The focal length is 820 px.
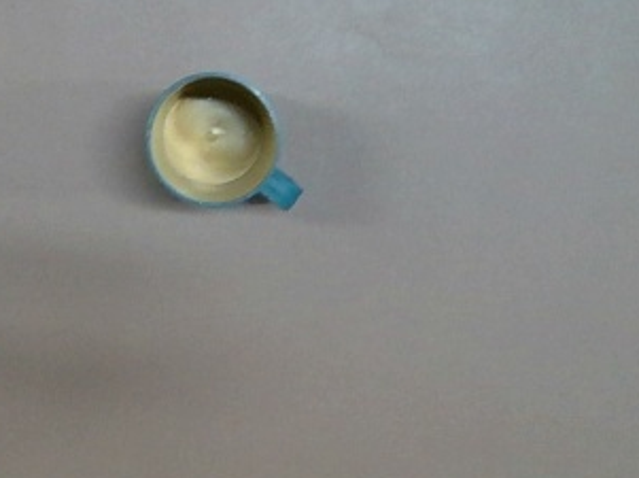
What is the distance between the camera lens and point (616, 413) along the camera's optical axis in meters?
0.667

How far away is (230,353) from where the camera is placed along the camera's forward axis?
24.51 inches

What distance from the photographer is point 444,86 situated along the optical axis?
609 mm

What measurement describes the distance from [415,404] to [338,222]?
0.154 metres

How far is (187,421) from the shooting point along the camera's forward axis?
0.627 meters

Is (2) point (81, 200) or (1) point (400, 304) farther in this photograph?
(1) point (400, 304)

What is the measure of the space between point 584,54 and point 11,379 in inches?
19.04

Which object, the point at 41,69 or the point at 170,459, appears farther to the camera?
the point at 170,459

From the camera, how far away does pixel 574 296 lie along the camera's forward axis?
0.647m

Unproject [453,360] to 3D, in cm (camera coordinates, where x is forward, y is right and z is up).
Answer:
(64.4, 9.8, -9.1)

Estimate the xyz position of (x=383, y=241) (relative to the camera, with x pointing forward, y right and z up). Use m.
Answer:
(0.622, 0.045, -0.002)

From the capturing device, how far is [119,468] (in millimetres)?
627

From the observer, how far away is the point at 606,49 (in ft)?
2.030

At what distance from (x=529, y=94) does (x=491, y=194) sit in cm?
7.5

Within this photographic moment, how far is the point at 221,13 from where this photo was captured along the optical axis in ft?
1.904

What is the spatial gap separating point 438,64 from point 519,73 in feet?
0.189

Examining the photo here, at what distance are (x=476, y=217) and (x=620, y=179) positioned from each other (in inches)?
4.18

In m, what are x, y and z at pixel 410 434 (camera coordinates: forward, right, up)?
(0.650, 0.068, -0.150)

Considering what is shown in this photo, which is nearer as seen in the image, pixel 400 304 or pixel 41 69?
pixel 41 69

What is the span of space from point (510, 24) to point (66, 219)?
1.140ft

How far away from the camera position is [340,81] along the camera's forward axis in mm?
599
